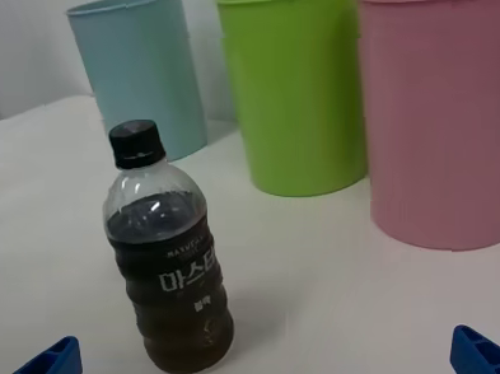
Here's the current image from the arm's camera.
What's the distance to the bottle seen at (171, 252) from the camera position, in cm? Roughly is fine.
32
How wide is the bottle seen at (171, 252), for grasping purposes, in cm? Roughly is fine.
6
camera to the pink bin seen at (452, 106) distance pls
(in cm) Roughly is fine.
39
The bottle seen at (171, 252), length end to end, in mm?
184
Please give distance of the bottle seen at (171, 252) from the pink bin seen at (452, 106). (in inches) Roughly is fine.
10
